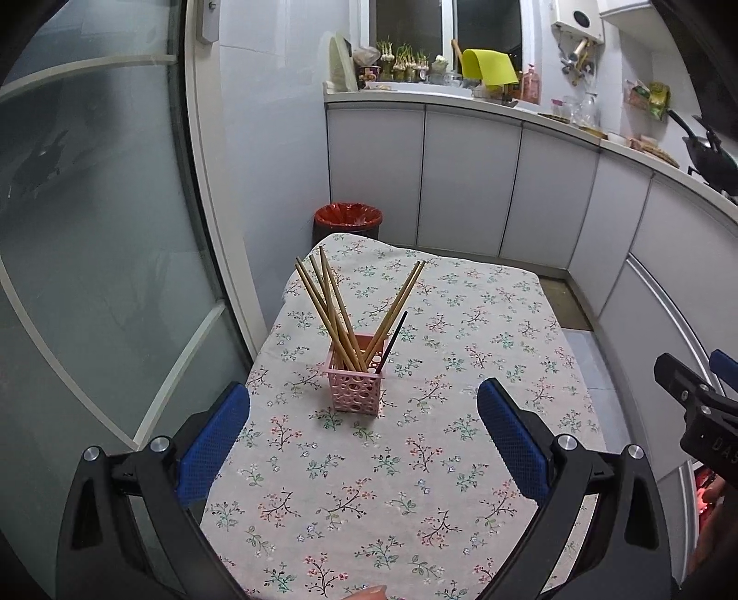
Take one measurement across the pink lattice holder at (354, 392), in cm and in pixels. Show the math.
Actual span ≈ 6.8 cm
Edge pixels: (326, 372), (381, 377)
Span in the image = sqrt((381 - 326)^2 + (377 - 372)^2) = 55 px
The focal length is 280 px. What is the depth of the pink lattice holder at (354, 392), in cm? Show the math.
Depth = focal length * actual span / span in the image = 280 * 6.8 / 55 = 34.6 cm
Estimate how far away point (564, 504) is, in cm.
4.1
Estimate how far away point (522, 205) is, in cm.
103.6
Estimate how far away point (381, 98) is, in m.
0.879
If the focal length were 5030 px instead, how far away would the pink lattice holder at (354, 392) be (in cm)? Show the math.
Depth = focal length * actual span / span in the image = 5030 * 6.8 / 55 = 621.9 cm
